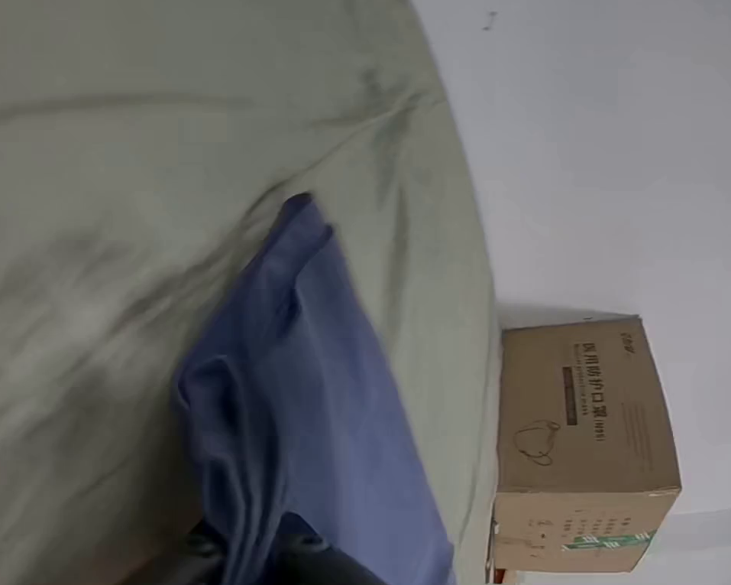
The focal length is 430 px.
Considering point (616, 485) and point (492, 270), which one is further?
point (492, 270)

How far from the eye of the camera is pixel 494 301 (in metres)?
1.231

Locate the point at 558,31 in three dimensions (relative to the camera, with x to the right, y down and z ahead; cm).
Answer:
(48.2, -60.0, 86.3)

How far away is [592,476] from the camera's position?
0.935 m

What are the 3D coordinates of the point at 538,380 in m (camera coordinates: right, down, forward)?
(0.519, 0.241, 1.223)

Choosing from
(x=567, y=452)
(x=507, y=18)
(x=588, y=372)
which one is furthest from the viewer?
(x=588, y=372)

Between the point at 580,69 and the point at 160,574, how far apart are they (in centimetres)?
117.5

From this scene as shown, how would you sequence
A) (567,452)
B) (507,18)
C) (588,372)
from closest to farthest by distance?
1. (507,18)
2. (567,452)
3. (588,372)

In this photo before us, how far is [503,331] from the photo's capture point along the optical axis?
1433 millimetres

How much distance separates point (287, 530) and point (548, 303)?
1389 millimetres

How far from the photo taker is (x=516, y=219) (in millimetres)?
1193

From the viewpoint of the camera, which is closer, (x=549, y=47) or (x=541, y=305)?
(x=549, y=47)

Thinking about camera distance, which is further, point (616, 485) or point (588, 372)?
point (588, 372)

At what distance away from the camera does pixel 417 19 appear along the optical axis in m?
0.829

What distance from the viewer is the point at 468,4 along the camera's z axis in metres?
0.867

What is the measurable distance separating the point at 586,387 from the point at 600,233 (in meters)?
0.425

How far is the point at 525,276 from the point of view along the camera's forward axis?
129.9cm

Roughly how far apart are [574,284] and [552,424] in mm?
434

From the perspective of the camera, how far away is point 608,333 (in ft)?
4.201

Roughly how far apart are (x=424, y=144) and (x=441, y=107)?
0.360 metres

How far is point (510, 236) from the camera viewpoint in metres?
1.227

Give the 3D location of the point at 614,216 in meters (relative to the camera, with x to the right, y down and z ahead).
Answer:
(0.706, -0.222, 1.113)

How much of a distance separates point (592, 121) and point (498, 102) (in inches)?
9.70
